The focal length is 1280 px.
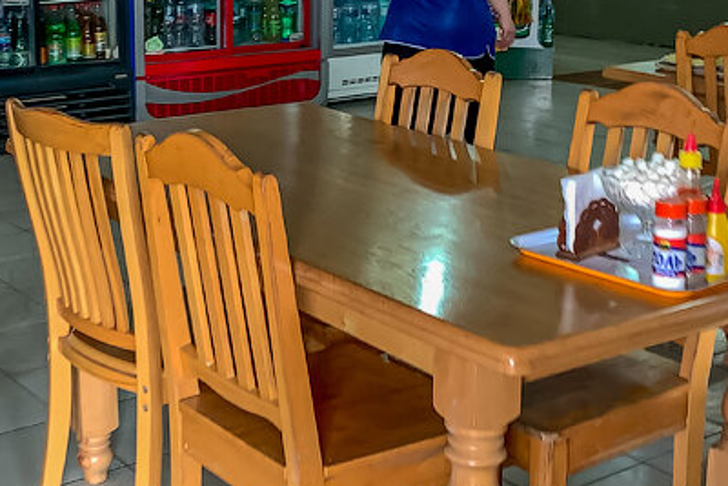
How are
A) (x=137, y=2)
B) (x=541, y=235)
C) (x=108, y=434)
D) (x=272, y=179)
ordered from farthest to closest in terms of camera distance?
1. (x=137, y=2)
2. (x=108, y=434)
3. (x=541, y=235)
4. (x=272, y=179)

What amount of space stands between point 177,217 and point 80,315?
532 mm

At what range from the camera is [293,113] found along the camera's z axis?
3.51 m

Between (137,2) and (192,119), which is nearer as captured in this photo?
(192,119)

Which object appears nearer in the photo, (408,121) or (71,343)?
(71,343)

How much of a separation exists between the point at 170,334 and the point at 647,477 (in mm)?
1361

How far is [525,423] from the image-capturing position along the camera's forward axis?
2.30 meters

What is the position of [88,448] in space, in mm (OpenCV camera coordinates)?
(-638, 476, 2964)

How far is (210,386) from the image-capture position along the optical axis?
7.68 feet

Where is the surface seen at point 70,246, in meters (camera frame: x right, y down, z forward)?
(-0.59, 0.01, 2.53)

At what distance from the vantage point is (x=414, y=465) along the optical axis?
221 cm

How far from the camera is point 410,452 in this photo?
7.22 feet

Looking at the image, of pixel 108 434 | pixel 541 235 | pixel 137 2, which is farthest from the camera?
pixel 137 2

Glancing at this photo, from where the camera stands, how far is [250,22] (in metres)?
7.57

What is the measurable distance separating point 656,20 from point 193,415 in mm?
8898

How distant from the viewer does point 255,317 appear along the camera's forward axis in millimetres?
2061

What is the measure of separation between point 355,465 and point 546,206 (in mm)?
736

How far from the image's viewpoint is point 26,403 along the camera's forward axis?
3.44 m

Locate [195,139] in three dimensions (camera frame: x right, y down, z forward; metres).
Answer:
(-0.27, -0.17, 2.04)

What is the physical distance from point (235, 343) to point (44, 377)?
163 cm

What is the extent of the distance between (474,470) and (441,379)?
15cm

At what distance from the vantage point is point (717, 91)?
408 cm
